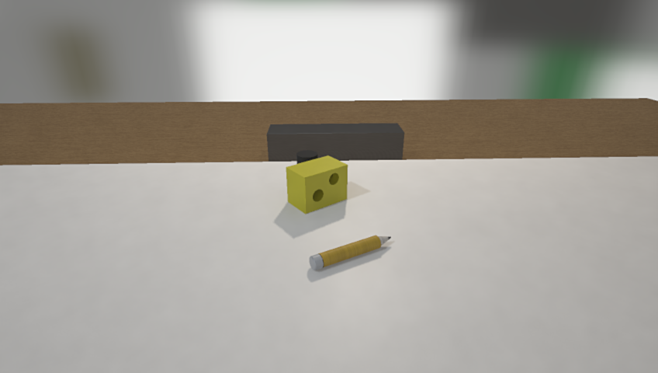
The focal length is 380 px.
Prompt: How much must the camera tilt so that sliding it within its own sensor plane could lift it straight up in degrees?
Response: about 25 deg

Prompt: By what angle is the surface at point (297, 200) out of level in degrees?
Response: about 90 deg

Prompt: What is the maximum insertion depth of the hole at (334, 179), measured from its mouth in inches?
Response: about 0.5 inches

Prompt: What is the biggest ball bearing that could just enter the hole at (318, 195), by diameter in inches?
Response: about 0.7 inches

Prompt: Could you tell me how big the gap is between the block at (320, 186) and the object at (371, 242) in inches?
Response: about 3.8 inches

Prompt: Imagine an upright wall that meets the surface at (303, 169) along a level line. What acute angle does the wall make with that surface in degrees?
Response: about 90 deg

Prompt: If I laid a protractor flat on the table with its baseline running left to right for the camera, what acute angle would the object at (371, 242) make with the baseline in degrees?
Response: about 29 deg

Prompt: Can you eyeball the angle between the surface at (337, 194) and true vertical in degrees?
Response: about 0 deg

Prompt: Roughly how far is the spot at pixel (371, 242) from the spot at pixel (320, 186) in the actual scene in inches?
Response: about 4.5 inches

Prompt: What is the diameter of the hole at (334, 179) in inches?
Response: about 0.7 inches

